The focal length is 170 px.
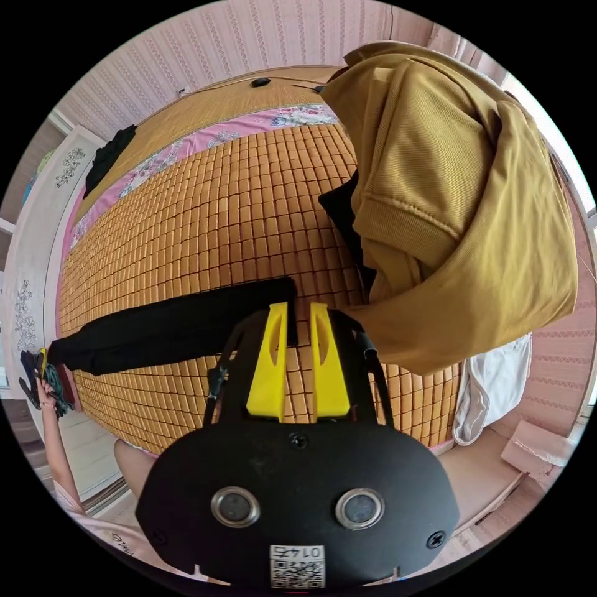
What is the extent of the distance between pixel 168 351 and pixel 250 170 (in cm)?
44.2

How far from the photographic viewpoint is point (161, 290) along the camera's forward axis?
31.6 cm

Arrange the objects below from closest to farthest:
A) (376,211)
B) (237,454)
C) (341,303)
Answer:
(237,454) → (376,211) → (341,303)

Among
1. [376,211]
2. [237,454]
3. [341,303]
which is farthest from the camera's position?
[341,303]

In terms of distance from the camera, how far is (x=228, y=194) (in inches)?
12.77

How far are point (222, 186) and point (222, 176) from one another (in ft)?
0.120

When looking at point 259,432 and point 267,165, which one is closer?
point 259,432

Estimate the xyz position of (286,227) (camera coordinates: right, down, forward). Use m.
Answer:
(-0.025, -0.145, 0.307)

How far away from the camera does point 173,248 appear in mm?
320

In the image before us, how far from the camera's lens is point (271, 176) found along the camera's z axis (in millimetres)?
322

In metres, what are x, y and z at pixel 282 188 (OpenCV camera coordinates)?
(-0.036, -0.244, 0.317)

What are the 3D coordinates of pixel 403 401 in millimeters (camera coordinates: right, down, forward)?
(195, 182, 262)

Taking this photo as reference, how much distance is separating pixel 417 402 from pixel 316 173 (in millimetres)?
515

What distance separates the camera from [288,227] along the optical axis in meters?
0.307

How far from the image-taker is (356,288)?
28.8 centimetres

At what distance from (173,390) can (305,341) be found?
1.011 feet

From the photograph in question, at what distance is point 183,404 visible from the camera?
28.4cm

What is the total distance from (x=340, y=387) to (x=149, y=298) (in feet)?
1.471

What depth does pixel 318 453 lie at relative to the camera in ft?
0.132

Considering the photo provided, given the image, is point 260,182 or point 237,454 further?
point 260,182

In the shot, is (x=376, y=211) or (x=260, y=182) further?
(x=260, y=182)

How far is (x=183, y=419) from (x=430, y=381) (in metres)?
0.518

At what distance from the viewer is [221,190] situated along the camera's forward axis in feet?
1.061
